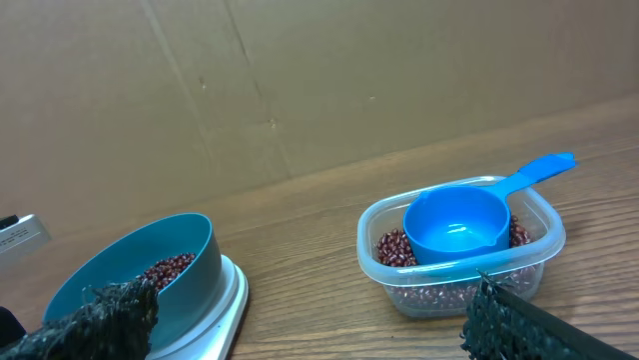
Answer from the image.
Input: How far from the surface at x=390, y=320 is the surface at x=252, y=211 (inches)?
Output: Approximately 13.7 in.
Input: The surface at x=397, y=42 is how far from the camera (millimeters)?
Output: Approximately 535 mm.
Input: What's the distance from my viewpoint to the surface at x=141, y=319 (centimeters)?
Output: Approximately 8.6 cm.
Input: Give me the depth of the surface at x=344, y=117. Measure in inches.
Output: Approximately 23.6 in.
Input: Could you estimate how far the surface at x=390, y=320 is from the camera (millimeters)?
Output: Approximately 296 mm.
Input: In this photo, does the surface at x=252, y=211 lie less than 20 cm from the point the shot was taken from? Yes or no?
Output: No.
